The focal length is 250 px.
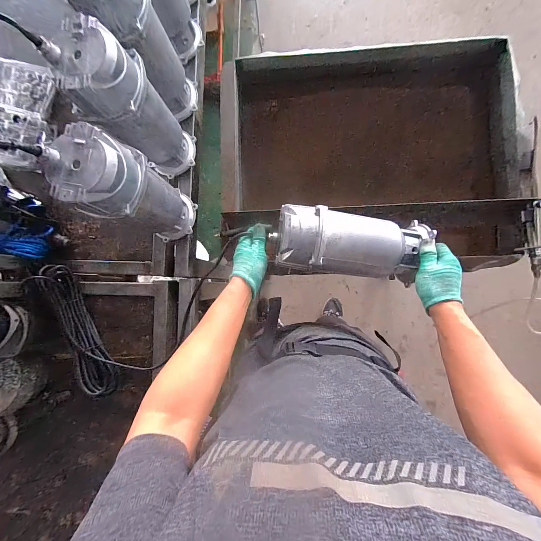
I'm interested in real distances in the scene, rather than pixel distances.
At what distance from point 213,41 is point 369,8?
971 millimetres

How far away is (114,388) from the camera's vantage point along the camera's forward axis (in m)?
0.644

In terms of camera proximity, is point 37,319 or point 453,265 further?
point 37,319

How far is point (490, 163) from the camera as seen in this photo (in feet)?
2.192

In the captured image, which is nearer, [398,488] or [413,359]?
[398,488]

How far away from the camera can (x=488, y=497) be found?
177 mm

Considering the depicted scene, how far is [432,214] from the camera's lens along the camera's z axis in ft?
1.983

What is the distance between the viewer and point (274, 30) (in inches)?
60.14

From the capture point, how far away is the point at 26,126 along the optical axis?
0.667m

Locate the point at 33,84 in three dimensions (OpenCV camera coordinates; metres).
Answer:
(-0.657, -0.514, 0.688)

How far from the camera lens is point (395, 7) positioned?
4.886ft

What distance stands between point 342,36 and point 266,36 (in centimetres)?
46.6

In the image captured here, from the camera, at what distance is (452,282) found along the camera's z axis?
434 mm

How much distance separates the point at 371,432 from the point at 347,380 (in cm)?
8.2

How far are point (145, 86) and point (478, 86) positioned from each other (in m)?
0.835

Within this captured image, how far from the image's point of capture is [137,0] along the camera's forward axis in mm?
427

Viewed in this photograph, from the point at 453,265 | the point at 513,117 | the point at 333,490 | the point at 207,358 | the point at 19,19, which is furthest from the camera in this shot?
the point at 19,19

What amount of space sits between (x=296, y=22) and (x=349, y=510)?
2176mm

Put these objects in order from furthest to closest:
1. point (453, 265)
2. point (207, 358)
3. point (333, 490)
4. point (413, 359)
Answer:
point (413, 359) → point (453, 265) → point (207, 358) → point (333, 490)

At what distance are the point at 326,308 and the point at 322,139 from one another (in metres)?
0.857

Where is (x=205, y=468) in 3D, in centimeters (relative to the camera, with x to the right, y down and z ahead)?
(-5.6, 16.9, 21.3)

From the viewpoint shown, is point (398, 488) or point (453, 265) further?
point (453, 265)

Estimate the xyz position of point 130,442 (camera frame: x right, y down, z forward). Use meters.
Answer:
(-0.167, 0.206, 0.297)
